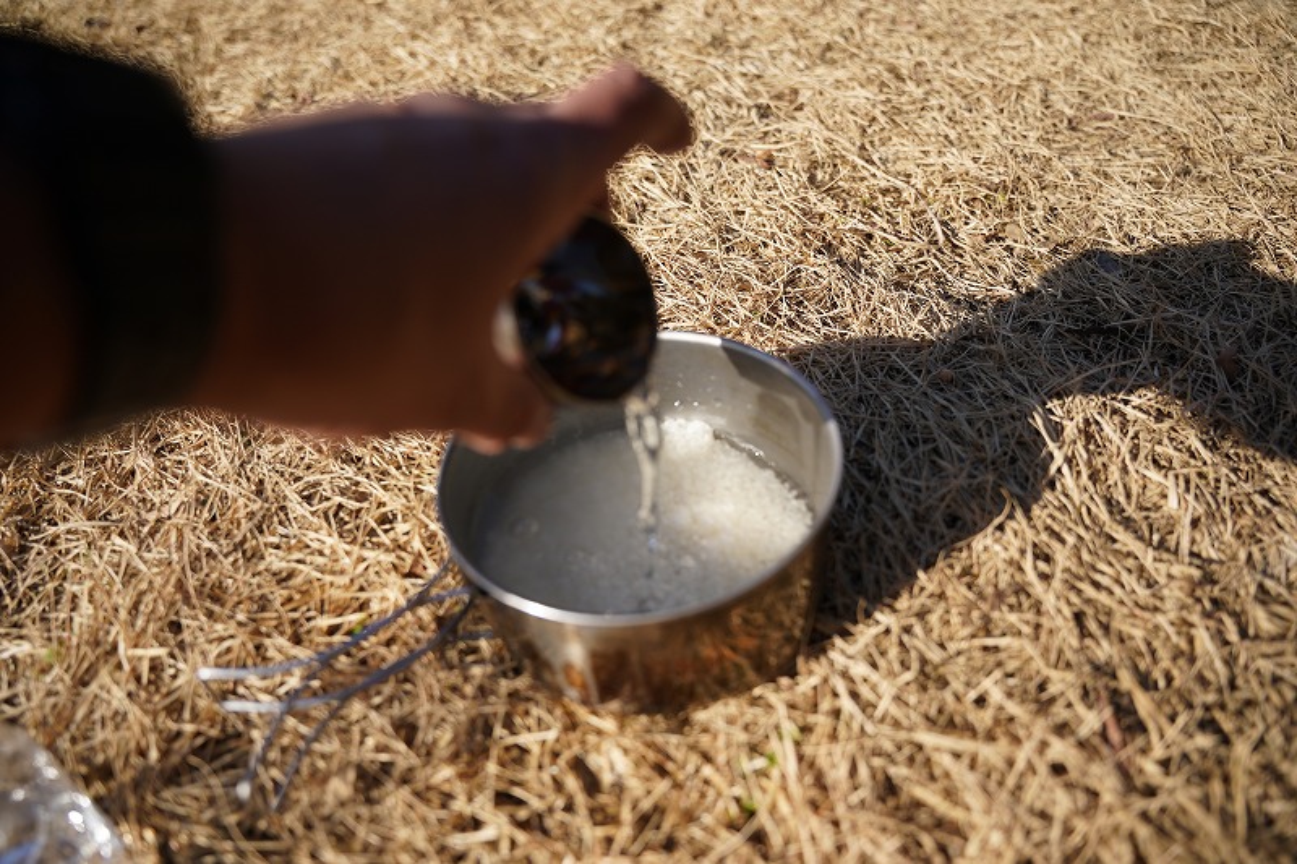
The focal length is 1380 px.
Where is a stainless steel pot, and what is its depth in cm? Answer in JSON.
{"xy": [704, 624], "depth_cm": 37.6}
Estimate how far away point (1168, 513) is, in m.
0.45
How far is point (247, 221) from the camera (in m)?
0.30
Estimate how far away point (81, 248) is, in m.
0.28
